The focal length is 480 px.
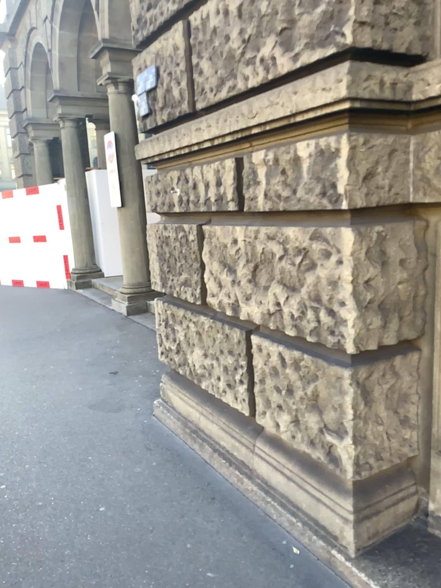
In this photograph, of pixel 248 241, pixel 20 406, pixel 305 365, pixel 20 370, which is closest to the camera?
pixel 305 365

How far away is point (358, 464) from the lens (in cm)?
183

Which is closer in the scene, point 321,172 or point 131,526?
point 321,172

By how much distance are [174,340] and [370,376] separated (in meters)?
1.58

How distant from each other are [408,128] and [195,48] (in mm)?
1207

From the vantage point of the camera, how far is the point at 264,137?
6.90ft

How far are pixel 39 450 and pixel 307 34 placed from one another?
2.79 meters

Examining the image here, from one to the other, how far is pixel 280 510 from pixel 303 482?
7.6 inches

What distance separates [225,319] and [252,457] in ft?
2.32

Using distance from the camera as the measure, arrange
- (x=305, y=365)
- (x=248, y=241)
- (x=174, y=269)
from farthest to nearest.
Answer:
(x=174, y=269)
(x=248, y=241)
(x=305, y=365)

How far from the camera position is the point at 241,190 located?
219 cm

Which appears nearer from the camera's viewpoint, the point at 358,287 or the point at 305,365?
the point at 358,287

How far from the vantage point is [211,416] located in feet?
9.25

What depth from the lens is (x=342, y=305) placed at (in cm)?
175

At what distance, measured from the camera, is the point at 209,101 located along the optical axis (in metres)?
2.35

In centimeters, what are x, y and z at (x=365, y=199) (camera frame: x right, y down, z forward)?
(50, -30, 167)

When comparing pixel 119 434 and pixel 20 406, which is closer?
pixel 119 434

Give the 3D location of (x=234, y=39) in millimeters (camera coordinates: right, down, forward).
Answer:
(64, -1080, 2098)

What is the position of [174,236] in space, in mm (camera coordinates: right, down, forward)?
(-268, -304, 2883)

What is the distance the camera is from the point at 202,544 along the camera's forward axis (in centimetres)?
210

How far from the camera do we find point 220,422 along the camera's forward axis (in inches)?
107

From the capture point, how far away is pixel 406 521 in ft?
6.43

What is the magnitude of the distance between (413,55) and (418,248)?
0.66 m
